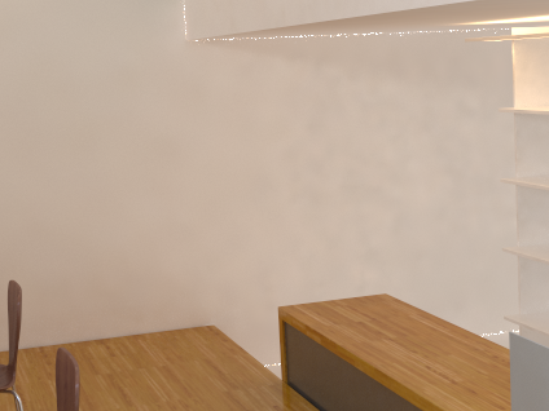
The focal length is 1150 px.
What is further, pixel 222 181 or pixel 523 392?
pixel 222 181

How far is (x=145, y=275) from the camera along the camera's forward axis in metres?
6.20

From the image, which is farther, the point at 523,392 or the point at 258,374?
the point at 258,374

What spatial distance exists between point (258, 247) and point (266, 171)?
425 mm

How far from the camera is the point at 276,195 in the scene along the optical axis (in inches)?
251

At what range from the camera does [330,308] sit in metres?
5.01

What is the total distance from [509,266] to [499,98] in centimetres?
101

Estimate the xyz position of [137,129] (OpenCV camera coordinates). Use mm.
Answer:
(-714, -398, 6101)

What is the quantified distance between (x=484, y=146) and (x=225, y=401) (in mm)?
2618

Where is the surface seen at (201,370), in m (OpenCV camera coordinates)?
(-0.34, 0.77, 5.40)

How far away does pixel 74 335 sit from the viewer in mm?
6119

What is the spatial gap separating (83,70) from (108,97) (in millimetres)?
186

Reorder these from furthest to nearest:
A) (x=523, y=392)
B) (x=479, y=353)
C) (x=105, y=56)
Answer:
(x=105, y=56)
(x=479, y=353)
(x=523, y=392)

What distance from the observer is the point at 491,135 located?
6.72m

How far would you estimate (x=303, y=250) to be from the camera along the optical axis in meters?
6.45

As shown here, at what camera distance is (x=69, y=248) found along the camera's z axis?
239 inches

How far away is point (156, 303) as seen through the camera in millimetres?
6227

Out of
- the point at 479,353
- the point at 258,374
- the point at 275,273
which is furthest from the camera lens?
the point at 275,273

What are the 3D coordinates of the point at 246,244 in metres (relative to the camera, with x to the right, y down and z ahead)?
(-0.15, 0.22, 6.35)

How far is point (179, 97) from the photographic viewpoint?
615 centimetres

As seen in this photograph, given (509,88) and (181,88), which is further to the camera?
(509,88)

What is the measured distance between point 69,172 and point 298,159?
4.09 feet

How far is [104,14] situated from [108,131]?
599 mm
